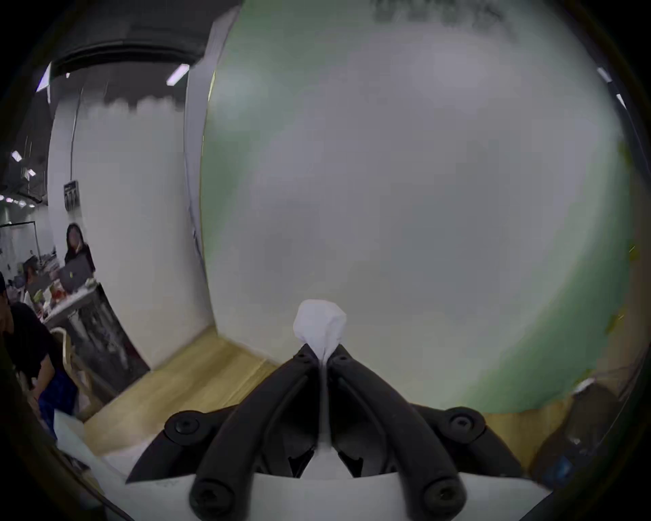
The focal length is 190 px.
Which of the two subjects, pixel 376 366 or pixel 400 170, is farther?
pixel 376 366

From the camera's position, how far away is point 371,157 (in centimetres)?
24.7

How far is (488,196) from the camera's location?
0.641ft

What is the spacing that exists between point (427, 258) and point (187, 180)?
587 mm

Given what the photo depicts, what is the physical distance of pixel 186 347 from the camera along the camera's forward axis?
1.530ft

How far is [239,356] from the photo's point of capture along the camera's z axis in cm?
47.0

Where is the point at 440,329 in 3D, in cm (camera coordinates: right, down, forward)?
(18.9, 11.2, 26.7)

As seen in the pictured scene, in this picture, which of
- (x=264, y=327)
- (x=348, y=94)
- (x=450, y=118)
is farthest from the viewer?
(x=264, y=327)

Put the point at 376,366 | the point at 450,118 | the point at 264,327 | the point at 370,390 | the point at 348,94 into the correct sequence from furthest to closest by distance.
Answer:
the point at 264,327, the point at 376,366, the point at 348,94, the point at 450,118, the point at 370,390

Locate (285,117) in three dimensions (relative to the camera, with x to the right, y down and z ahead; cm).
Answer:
(-7.0, -25.4, 27.5)

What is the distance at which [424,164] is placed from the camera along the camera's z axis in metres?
0.222

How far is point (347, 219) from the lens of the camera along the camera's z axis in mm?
286

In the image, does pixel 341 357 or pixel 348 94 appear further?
pixel 348 94

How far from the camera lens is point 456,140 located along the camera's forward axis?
192 mm

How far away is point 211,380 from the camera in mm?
381

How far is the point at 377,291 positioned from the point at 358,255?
0.064m

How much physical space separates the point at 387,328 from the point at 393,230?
16.5cm

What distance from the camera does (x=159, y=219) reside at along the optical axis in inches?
14.41

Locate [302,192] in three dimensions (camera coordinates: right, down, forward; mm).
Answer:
(-38, -113, 301)

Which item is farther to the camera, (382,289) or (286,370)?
(382,289)

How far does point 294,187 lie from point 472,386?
518mm

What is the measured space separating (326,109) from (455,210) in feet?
0.826

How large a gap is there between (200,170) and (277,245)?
0.980 ft
